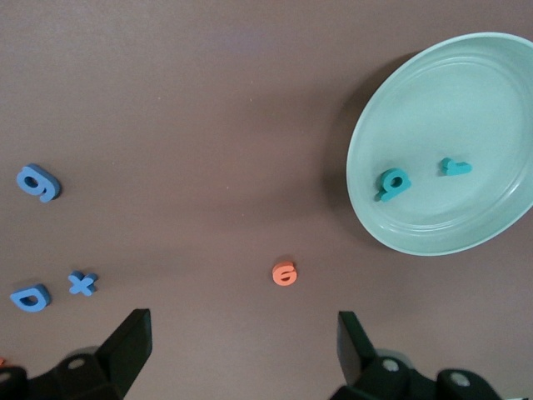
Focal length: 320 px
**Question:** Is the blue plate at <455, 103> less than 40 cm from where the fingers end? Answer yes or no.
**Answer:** Yes

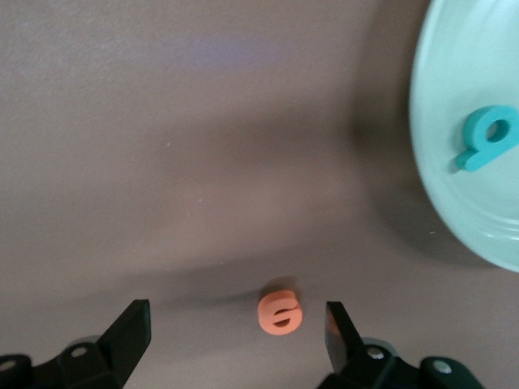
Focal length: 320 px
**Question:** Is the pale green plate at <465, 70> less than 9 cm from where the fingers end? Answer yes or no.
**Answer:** No

